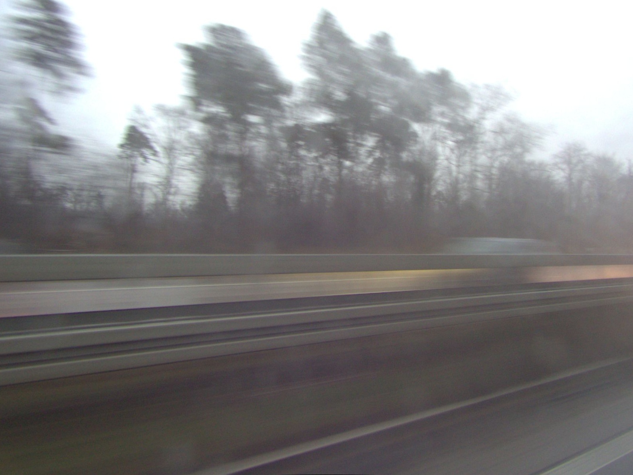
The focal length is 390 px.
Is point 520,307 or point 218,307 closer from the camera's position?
point 218,307

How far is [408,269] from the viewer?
4730mm

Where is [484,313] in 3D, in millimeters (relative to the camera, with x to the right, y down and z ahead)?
(2129, 922, 4859)

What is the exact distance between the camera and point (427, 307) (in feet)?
14.5

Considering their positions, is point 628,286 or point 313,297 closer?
point 313,297

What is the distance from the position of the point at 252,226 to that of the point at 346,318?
2843cm

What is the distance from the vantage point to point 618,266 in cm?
731

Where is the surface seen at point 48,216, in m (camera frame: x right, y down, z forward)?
(-16.23, -1.20, 24.14)

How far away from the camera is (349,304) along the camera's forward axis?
171 inches

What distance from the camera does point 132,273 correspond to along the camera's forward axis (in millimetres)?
3147

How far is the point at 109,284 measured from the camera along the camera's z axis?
3.07 m

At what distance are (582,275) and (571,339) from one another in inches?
78.5

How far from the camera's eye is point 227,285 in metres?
3.54

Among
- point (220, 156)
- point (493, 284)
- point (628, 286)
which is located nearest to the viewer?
point (493, 284)

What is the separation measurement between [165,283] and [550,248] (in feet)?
18.7

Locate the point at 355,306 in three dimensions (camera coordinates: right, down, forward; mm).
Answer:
(400, 672, 3958)

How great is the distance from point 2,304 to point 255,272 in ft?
6.08

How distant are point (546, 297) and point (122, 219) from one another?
28809 mm

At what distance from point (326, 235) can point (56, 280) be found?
34041mm

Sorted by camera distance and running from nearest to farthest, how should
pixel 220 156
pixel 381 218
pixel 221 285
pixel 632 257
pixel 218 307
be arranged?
1. pixel 221 285
2. pixel 218 307
3. pixel 632 257
4. pixel 220 156
5. pixel 381 218

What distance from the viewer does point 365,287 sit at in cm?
503

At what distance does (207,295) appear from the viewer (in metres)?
3.83
